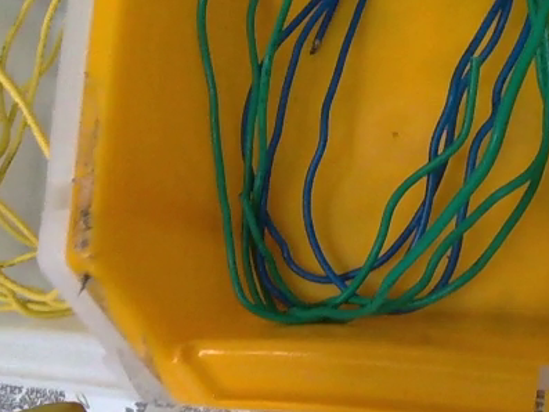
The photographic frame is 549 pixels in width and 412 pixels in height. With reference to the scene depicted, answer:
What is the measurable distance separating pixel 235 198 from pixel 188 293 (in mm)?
38

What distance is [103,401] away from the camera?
0.719ft

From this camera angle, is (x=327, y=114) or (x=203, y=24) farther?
(x=327, y=114)

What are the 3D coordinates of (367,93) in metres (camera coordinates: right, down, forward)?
(0.034, -0.041, 0.194)

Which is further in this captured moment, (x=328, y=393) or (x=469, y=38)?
(x=469, y=38)

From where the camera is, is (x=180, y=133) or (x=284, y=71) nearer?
(x=180, y=133)

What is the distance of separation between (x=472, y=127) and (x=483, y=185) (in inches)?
0.77

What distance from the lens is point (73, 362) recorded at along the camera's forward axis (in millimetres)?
182

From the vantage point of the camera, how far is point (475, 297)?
6.38 inches

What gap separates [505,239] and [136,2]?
12.1cm

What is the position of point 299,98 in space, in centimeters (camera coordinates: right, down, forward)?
(1.0, -4.0, 20.6)

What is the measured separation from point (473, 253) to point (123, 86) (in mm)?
113

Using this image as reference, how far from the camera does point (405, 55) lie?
190mm

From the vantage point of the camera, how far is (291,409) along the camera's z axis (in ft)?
0.471

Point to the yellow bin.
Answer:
(354, 367)

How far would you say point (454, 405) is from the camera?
4.84 inches

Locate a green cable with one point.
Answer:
(390, 282)

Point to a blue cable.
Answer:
[327,97]

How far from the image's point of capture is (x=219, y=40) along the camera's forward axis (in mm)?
180

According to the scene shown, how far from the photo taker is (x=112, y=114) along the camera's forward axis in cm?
13.9
